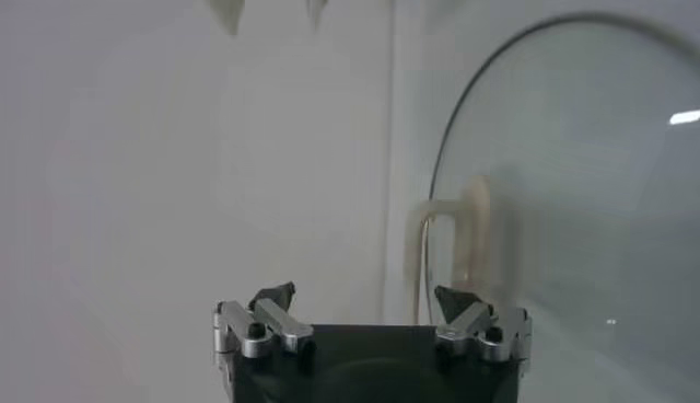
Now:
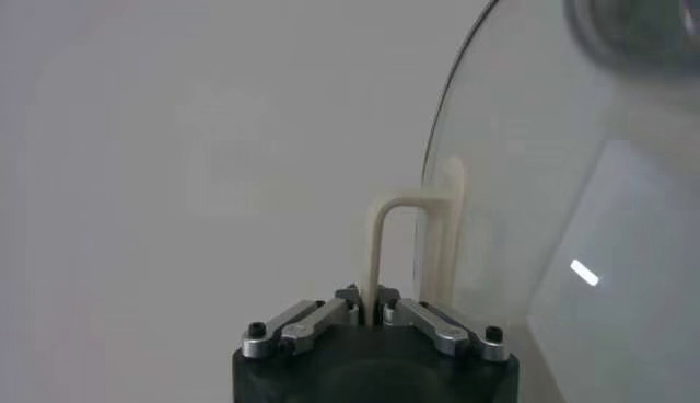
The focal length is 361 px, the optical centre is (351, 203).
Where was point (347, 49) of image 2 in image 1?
[130, 87]
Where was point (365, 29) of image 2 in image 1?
[144, 68]
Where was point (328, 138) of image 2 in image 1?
[124, 172]
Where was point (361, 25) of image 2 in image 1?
[140, 66]
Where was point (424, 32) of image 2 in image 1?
[197, 66]
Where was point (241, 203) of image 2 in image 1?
[33, 258]
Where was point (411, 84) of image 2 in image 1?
[195, 112]
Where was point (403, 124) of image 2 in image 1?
[195, 149]
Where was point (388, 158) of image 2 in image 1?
[188, 184]
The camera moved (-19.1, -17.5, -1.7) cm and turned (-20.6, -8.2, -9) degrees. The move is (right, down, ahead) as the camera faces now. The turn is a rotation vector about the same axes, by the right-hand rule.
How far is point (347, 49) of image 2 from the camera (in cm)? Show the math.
Match in image 1: (130, 87)
Lens distortion: small
Corrected for the turn = (130, 87) rotated by (20.6, 8.2, 9) degrees = (190, -103)
Parallax in x = 190 - 347 = -157 px
Pixels from centre = 190 - 351 = -161 px
Depth = (focal length * move right - pixels from centre * move ahead) / parallax = (361 * (-19.1) - (-161) * (-1.7)) / (-157) = (-6895.1 - 273.7) / (-157) = -7168.8 / (-157) = 45.7 cm
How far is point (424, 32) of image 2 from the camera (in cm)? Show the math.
Match in image 1: (197, 66)
Lens distortion: small
Corrected for the turn = (197, 66) rotated by (20.6, 8.2, 9) degrees = (264, -127)
Parallax in x = 264 - 424 = -160 px
Pixels from centre = 264 - 351 = -87 px
Depth = (focal length * move right - pixels from centre * move ahead) / parallax = (361 * (-19.1) - (-87) * (-1.7)) / (-160) = (-6895.1 - 147.9) / (-160) = -7043 / (-160) = 44.0 cm
